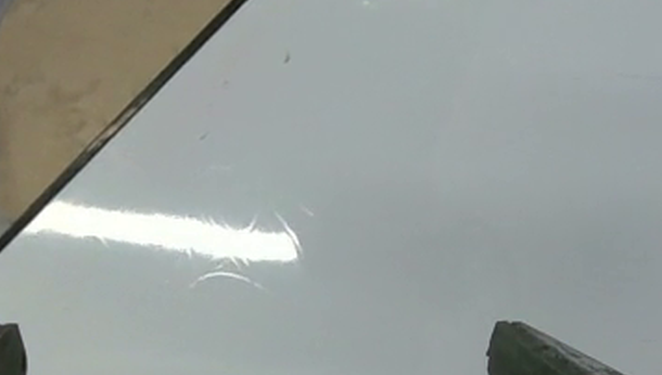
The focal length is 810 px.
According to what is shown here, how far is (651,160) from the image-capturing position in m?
0.363

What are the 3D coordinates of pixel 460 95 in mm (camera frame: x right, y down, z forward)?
(57, -41, 369)

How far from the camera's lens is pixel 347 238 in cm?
37.1

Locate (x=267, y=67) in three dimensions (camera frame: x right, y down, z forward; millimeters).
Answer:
(-30, -55, 376)

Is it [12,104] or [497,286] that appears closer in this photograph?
[497,286]

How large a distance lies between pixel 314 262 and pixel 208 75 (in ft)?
0.331

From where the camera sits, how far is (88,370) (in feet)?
1.248

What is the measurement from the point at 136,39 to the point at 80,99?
0.075 m

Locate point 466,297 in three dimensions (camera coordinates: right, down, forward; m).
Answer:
(0.060, 0.050, 0.368)

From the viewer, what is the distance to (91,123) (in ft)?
2.300

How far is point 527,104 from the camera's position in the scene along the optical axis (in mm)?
366

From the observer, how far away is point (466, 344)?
367 mm

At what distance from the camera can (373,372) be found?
1.214 ft

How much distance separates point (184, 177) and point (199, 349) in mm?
82

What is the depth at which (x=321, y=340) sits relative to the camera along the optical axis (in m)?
0.372

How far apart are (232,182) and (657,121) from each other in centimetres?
19.0

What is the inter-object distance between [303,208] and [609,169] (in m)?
0.136

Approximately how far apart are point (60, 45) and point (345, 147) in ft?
1.653

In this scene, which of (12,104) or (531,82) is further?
(12,104)

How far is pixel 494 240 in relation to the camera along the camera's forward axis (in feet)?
1.203
